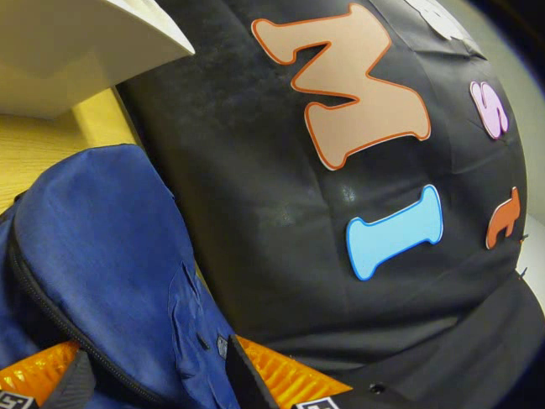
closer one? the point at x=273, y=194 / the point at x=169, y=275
point at x=169, y=275
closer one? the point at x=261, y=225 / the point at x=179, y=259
point at x=179, y=259
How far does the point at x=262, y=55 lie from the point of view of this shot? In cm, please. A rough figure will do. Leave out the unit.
45
